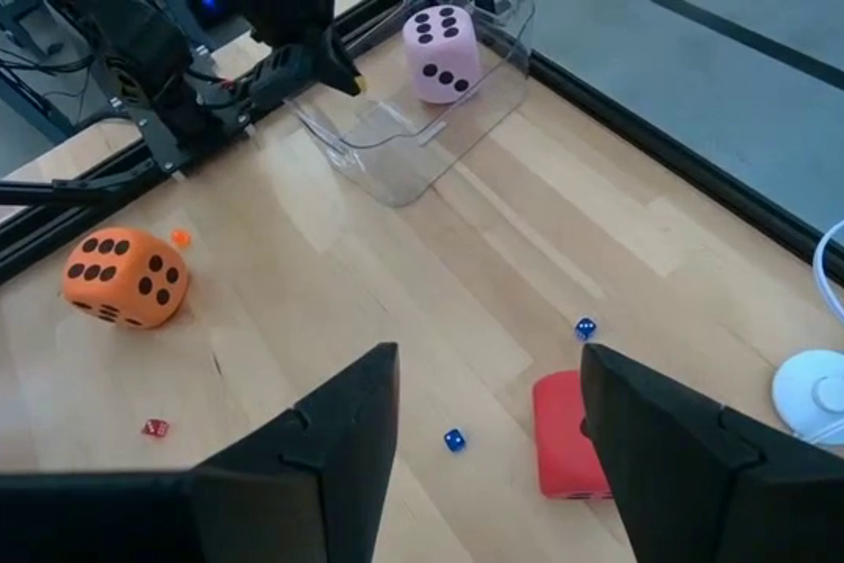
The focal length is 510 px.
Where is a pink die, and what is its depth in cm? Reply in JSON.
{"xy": [439, 33], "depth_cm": 56.2}
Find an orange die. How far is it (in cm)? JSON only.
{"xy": [127, 272], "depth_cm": 47.9}
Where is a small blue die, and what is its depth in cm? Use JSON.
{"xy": [454, 437], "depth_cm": 41.8}
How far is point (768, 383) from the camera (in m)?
0.405
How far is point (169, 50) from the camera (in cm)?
55.1
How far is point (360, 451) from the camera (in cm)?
7.3
